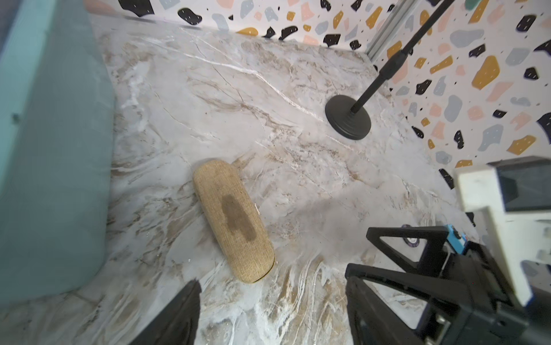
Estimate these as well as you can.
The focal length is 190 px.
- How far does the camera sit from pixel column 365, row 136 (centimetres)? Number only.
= 44.7
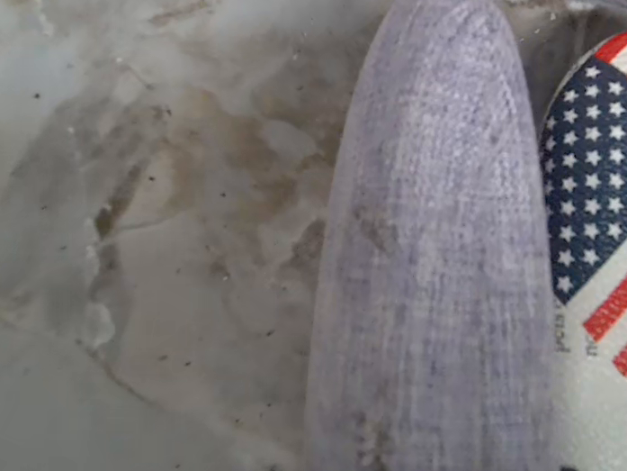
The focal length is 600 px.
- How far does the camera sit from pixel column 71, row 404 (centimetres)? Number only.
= 13.8
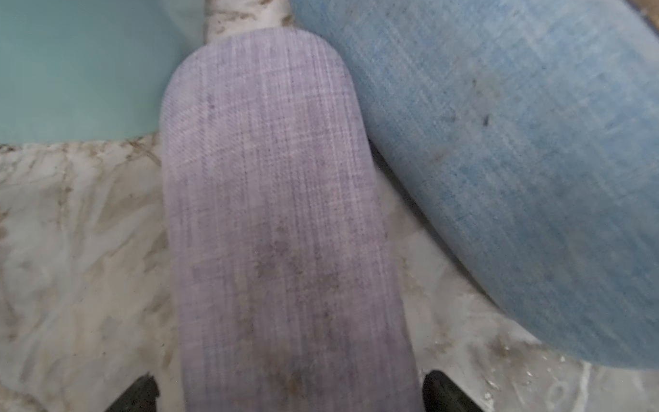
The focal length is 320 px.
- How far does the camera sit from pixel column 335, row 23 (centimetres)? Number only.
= 10.4
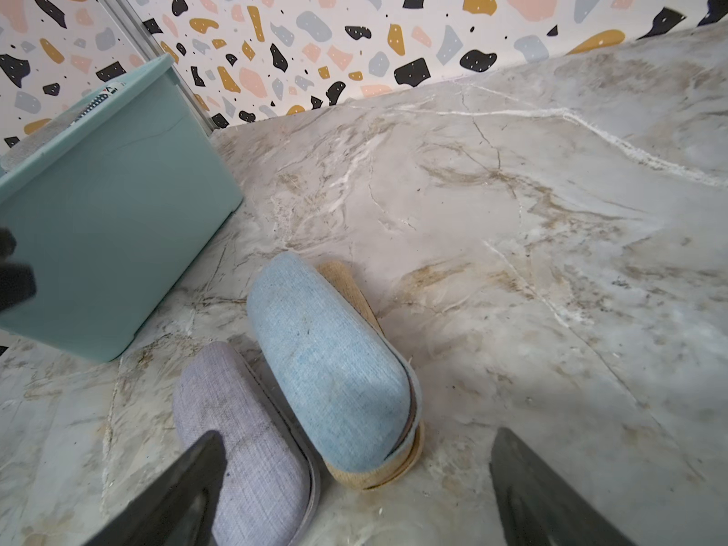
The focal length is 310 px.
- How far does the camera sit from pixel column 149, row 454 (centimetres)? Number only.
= 25.1
